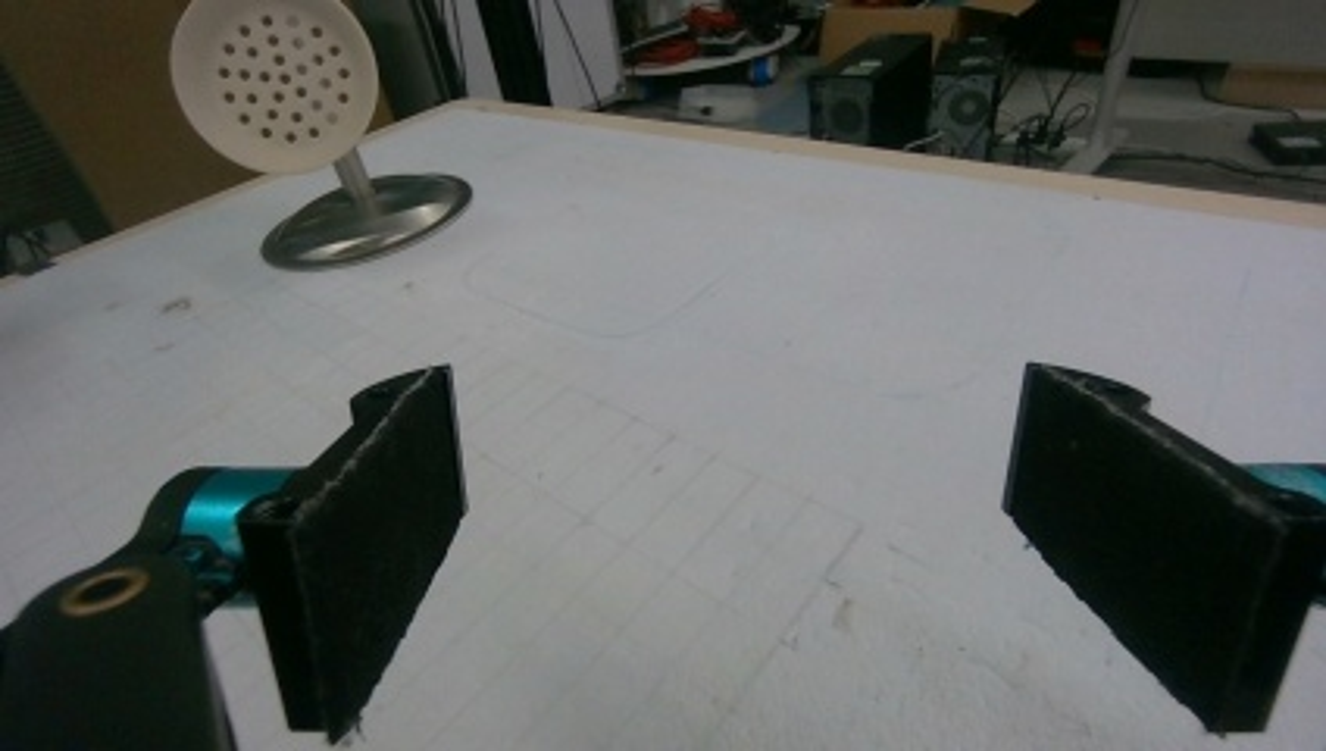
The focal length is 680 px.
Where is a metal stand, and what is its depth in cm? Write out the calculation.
Position in the image: (370, 217)
Edges: (263, 256), (422, 176)
Size in the image = √((422 − 263)² + (256 − 176)²) = 178 px
True size ≈ 12.5 cm
Depth = focal length × true size / size in the image = 680 × 12.5 / 178 = 47.8 cm
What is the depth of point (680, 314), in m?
0.33
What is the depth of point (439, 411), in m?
0.09
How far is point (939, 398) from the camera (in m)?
0.25
